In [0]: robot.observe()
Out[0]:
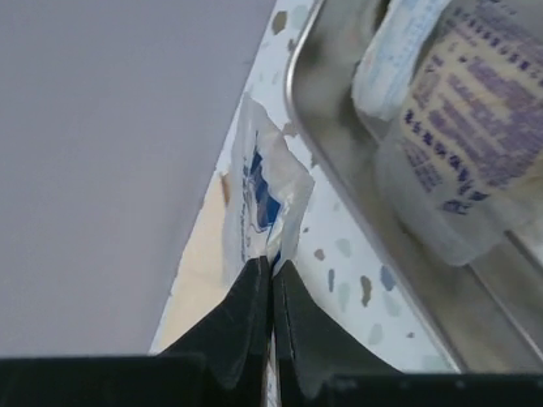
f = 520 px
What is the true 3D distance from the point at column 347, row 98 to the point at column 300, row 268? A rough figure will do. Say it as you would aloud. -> One hundred thirty millimetres
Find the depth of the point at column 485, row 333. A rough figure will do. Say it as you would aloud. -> Two hundred twenty-three millimetres
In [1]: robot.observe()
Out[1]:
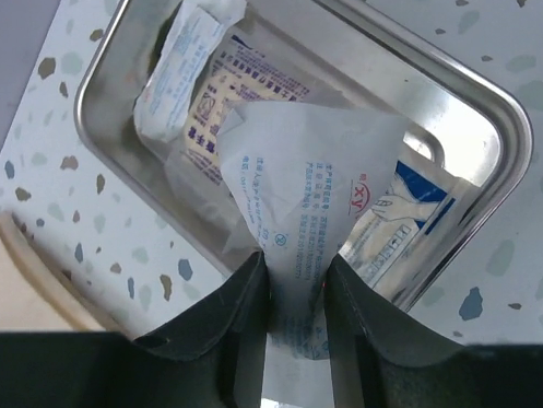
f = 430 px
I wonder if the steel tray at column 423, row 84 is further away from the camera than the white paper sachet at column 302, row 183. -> Yes
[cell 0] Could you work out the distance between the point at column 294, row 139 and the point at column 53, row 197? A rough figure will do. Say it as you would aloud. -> Two hundred twelve millimetres
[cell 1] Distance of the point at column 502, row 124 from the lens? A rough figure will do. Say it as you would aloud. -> Two hundred five millimetres
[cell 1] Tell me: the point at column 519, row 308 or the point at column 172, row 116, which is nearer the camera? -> The point at column 519, row 308
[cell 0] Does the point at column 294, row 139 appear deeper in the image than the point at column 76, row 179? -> No
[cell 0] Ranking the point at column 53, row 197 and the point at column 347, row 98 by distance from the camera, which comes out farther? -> The point at column 53, row 197
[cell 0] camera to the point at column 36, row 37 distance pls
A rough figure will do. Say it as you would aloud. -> Three hundred twenty-six millimetres
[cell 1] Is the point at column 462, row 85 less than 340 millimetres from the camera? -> Yes
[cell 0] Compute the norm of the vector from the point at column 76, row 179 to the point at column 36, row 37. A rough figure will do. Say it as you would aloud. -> One hundred thirty-two millimetres
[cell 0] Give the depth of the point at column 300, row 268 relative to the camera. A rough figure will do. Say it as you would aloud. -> Three hundred seventy-one millimetres
